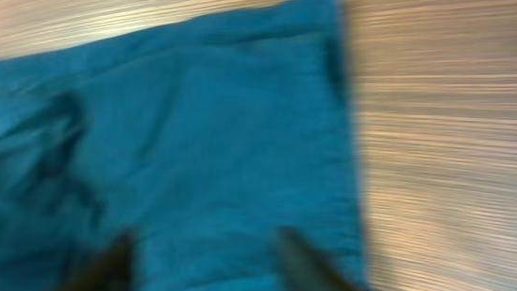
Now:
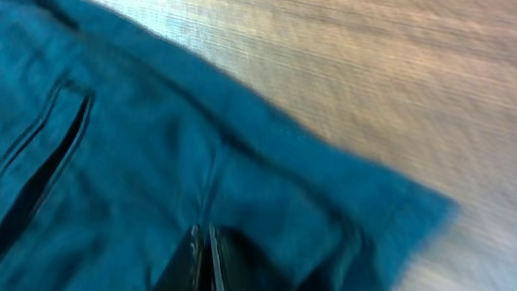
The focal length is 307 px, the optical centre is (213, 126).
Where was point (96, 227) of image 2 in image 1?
[138, 154]
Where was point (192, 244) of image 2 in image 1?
on the gripper
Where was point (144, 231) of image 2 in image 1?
[159, 145]
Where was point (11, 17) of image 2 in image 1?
[65, 77]
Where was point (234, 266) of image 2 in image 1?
on the gripper
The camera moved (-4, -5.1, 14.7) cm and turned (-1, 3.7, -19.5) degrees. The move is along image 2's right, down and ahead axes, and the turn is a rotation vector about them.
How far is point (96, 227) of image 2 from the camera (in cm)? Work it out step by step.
Match in image 1: (138, 154)
Lens distortion: small
With the camera's turn undone = (138, 154) rotated by (1, -3.7, 19.5) degrees = (113, 119)
Parallax in y = 119 - 227 = -108 px
Pixels from centre = 119 - 126 = -7 px
Depth = (focal length × move down - pixels from centre × move ahead) / parallax = (307 × (-5.1) - (-7) × 14.7) / (-108) = (-1565.7 - (-102.9)) / (-108) = -1462.8 / (-108) = 13.5 cm
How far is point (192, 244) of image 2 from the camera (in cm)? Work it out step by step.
Match in image 1: it moves with the camera, so can't triangulate
Depth by eye ≈ 7.7 cm
